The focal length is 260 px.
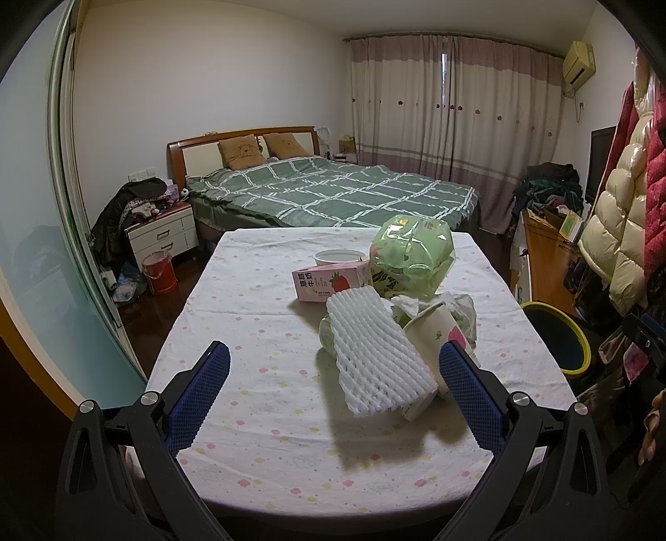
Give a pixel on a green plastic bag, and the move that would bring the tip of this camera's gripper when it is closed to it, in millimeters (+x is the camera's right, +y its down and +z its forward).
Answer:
(410, 258), offset (115, -57, 223)

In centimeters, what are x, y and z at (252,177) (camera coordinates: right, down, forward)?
(-67.5, -83.9, 204.4)

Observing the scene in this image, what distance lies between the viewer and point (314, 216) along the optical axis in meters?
1.315

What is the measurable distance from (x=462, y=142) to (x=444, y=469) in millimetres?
3342

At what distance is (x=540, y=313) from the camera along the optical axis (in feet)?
1.572

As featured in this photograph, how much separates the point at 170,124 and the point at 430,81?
3.020m

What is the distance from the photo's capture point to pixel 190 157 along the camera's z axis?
1930 millimetres

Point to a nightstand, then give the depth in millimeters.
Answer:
(162, 237), 1690 millimeters

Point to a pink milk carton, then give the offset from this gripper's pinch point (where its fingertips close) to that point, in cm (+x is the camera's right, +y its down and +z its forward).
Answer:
(328, 283), offset (-0.2, -2.2, 23.7)

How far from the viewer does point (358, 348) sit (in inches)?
10.07

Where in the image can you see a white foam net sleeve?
(376, 360)

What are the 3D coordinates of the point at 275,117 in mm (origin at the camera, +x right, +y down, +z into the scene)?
(-638, -1836, 2553)

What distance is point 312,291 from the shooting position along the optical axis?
0.391 meters

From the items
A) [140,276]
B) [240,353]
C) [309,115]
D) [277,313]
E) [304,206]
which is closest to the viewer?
[240,353]

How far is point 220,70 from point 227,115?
538 mm

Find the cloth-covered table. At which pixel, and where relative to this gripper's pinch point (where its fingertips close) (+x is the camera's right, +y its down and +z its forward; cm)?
(249, 374), offset (-10.2, 9.2, 16.4)

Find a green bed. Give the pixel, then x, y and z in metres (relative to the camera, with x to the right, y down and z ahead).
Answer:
(333,195), at (0.020, -0.526, 1.648)

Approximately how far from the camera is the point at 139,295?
5.185ft

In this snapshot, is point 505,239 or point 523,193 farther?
point 505,239

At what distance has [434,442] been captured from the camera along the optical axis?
215mm

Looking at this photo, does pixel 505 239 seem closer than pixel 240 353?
No

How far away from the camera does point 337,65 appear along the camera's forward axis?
2828 millimetres

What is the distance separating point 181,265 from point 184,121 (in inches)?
53.44
